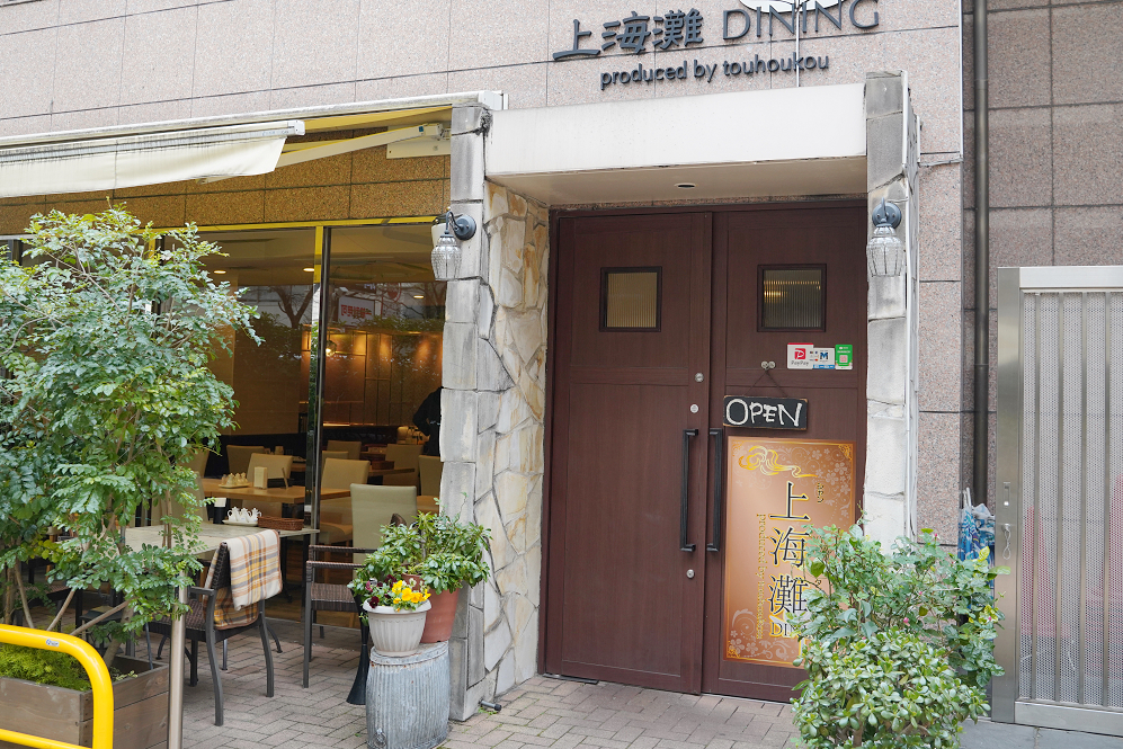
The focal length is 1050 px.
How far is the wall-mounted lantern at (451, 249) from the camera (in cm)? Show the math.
Edge pixels: (464, 214), (438, 280)
Actual size ≈ 32.6 cm
Apparent size = √((464 − 438)² + (280 − 214)²) = 71 px
Depth = focal length × actual size ÷ apparent size = 1050 × 32.6 ÷ 71 = 482.1 cm
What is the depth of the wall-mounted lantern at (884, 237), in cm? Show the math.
Edge pixels: (886, 199), (886, 276)
Actual size ≈ 30.2 cm
Apparent size = 276 − 199 = 77 px
Depth = focal length × actual size ÷ apparent size = 1050 × 30.2 ÷ 77 = 411.8 cm
